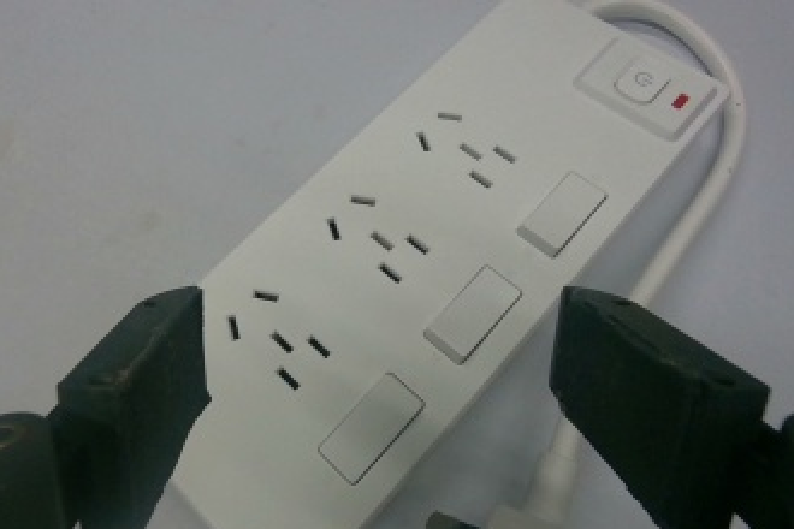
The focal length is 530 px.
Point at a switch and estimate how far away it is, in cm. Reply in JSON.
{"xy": [487, 299], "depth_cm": 15.6}
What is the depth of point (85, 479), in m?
0.07
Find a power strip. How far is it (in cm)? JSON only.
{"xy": [378, 296], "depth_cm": 15.9}
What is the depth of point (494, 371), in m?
0.15
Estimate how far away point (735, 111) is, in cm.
19.3
